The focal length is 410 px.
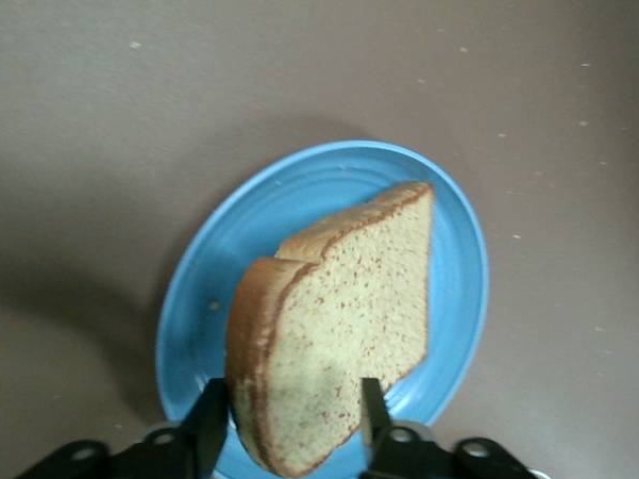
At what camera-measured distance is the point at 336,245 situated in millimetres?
160

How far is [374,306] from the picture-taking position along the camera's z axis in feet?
0.613

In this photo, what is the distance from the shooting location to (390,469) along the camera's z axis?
3.74 inches

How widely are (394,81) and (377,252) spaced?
4.17 inches

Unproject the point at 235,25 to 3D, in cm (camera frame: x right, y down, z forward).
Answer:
(-3.8, -9.6, 18.5)

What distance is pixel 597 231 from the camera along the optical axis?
35.6 cm

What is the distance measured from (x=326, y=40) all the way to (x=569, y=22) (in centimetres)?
19.4

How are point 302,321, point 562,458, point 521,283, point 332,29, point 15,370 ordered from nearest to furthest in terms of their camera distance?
point 302,321
point 15,370
point 332,29
point 521,283
point 562,458

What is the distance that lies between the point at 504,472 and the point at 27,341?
0.184m

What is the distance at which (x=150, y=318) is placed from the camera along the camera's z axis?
7.65 inches

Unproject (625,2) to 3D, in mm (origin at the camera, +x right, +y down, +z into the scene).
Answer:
(229, -177, 308)

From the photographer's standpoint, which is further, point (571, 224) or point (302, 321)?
point (571, 224)

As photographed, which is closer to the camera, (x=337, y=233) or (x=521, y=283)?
(x=337, y=233)

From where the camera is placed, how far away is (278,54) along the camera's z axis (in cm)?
19.6

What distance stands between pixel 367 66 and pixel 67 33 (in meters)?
0.138

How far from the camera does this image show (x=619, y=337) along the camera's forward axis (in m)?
0.419

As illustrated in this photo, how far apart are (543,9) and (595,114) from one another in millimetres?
101

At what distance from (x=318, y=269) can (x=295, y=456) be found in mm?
74

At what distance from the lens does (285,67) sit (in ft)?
0.654

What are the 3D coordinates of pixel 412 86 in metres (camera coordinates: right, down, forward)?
(0.053, -0.087, 0.235)

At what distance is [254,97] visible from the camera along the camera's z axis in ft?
0.641

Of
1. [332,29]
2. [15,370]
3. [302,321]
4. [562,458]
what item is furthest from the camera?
[562,458]
